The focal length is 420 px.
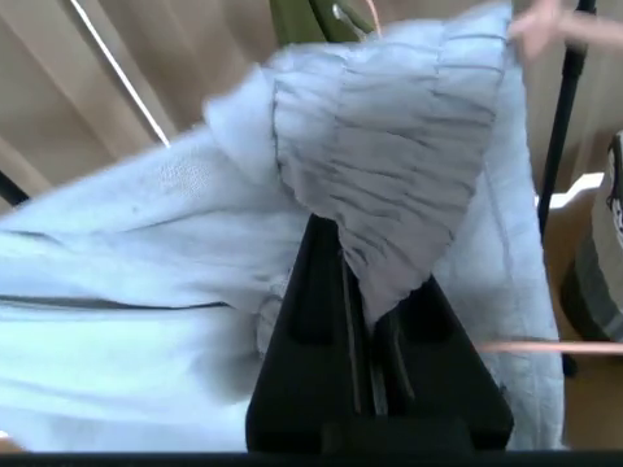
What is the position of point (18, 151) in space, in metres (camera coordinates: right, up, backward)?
(-0.457, 0.129, -0.656)

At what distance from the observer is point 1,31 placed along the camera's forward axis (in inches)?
20.98

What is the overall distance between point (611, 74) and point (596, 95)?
0.157 ft

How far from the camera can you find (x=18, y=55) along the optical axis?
55.8 cm

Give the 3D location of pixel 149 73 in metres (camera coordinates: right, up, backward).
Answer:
(-0.246, 0.244, -0.640)

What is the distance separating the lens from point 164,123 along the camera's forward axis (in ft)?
2.357

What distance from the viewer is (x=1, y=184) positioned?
0.429 meters

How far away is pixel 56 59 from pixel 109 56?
0.069 m

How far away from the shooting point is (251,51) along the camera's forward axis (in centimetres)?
67.5

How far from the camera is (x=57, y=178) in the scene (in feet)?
2.347

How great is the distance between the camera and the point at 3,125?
2.039 feet

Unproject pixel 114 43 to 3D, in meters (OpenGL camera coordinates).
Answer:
(-0.278, 0.269, -0.592)

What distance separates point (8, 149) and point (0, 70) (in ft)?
0.430

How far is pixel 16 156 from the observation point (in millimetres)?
662

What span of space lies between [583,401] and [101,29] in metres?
1.236

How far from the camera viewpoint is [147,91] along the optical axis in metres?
0.664
